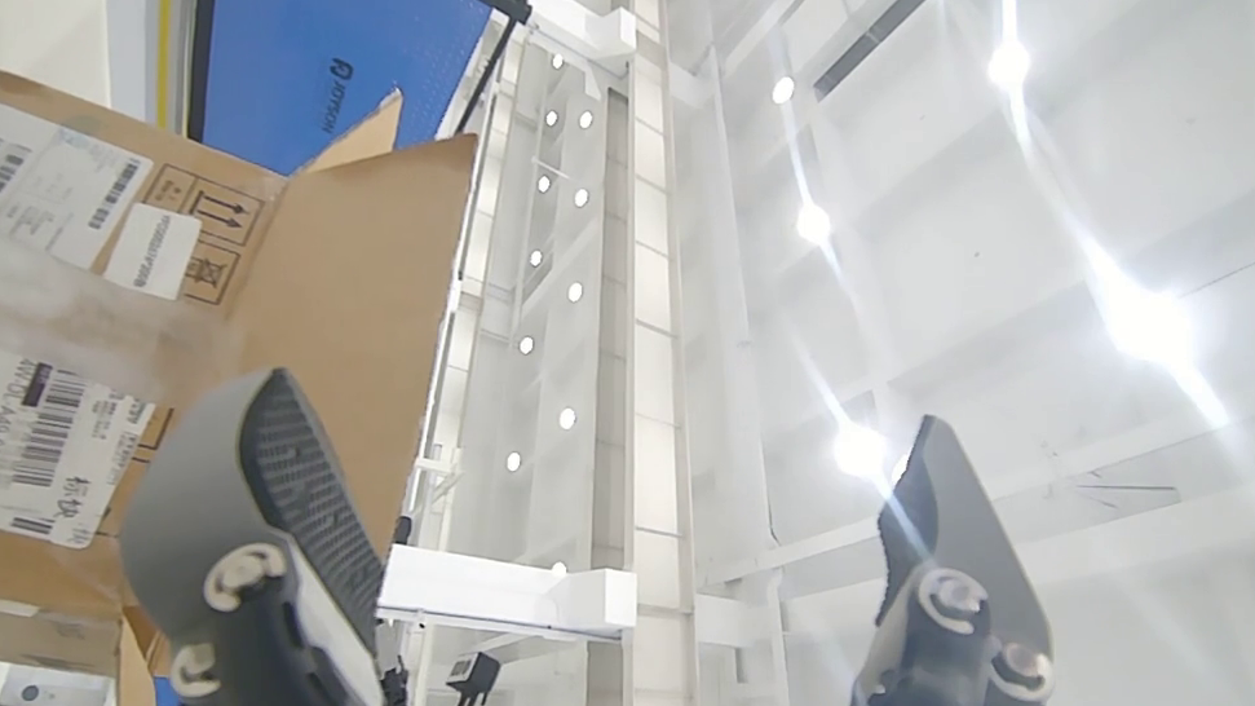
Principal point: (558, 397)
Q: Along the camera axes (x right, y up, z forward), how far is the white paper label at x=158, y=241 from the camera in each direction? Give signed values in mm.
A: (-210, 70, 278)
